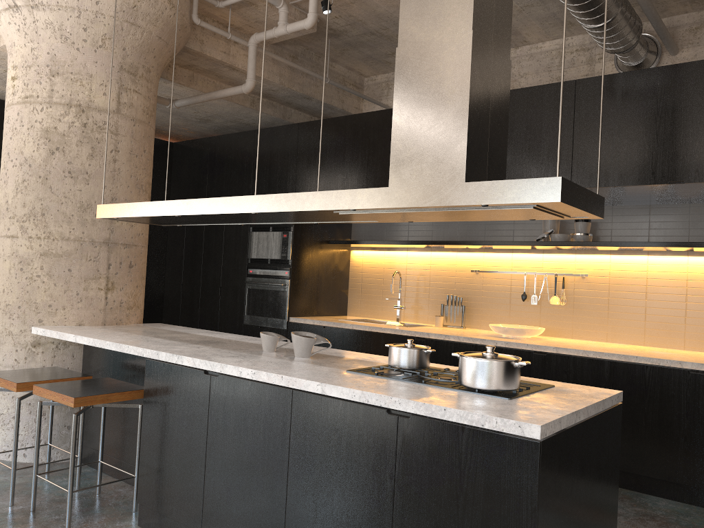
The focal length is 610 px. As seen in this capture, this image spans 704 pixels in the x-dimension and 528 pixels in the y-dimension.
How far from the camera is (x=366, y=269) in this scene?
710 cm

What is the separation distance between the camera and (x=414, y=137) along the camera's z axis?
2.65 meters

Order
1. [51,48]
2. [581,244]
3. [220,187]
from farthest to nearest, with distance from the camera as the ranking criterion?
[220,187] → [581,244] → [51,48]

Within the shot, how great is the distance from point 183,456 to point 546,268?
13.0ft

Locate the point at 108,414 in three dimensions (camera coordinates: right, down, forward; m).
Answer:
(-1.63, 1.01, 4.08)

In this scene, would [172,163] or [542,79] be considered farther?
[172,163]

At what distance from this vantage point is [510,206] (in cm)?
236

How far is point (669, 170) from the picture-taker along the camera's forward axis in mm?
4263

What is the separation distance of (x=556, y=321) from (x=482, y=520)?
3.95 metres

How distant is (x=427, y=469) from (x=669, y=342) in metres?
3.78

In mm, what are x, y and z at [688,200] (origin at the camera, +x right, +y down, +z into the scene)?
(2720, -514, 4928)

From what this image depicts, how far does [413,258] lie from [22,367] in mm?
3941

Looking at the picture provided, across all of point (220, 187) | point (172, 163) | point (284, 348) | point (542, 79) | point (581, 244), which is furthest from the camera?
point (172, 163)

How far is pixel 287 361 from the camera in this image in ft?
10.1

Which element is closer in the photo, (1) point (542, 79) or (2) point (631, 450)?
(2) point (631, 450)

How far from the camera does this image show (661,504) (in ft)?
13.3

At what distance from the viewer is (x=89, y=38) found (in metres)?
4.31

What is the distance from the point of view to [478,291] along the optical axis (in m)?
6.21

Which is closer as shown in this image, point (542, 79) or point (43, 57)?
point (43, 57)

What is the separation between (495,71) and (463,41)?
241 millimetres

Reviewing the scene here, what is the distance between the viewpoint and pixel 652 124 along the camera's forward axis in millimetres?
4349

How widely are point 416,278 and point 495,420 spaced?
4650 millimetres

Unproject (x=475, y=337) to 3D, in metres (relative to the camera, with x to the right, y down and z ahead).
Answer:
(1.04, 0.62, 5.14)
